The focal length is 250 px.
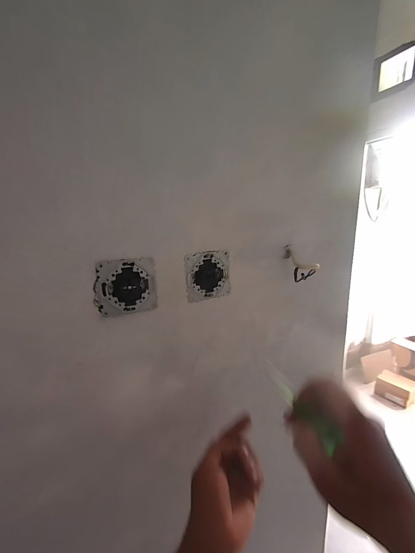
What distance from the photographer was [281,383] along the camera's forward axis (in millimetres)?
252

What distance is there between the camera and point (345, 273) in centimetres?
51.1

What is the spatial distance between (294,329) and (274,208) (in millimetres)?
236

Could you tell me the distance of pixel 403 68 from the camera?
184.8 cm

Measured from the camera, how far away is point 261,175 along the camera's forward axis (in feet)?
1.201

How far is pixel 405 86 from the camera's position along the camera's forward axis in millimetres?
1685

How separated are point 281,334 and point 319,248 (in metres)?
0.171

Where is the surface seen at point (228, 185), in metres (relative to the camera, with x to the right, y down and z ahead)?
(0.029, -0.129, 0.357)

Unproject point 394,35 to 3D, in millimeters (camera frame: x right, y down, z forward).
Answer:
(1200, -1548, 1629)

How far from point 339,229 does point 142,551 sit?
0.614 metres

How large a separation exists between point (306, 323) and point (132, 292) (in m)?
0.343

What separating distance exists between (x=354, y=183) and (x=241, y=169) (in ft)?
0.813

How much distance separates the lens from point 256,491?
0.331 metres

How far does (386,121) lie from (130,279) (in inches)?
92.99

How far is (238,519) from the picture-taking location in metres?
0.306

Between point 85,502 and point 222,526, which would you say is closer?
point 222,526

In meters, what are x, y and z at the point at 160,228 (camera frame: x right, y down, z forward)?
(-0.062, -0.063, 0.333)

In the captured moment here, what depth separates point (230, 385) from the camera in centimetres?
41.9

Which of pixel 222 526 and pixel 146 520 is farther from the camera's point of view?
pixel 146 520

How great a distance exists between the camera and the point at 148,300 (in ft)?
1.112

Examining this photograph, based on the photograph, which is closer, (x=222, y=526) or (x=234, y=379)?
(x=222, y=526)
